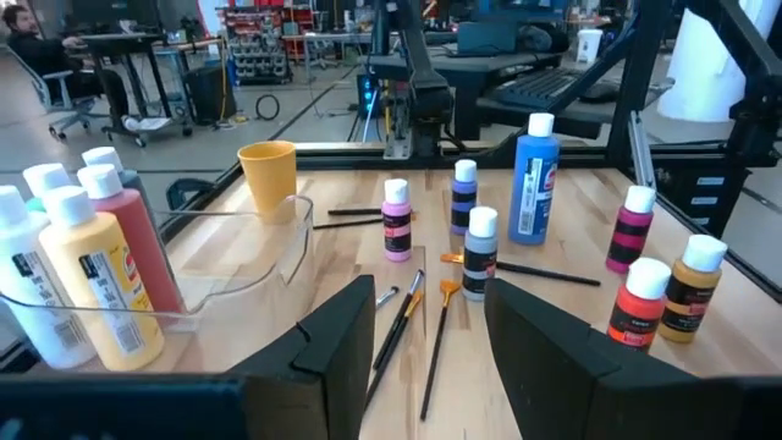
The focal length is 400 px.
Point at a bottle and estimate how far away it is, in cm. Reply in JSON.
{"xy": [535, 146], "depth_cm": 44.7}
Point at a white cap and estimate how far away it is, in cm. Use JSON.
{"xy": [704, 252], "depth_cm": 31.7}
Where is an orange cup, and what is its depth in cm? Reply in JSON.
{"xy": [266, 158], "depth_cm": 54.6}
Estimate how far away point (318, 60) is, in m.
4.277
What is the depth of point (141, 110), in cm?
331.5
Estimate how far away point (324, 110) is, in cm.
346.9
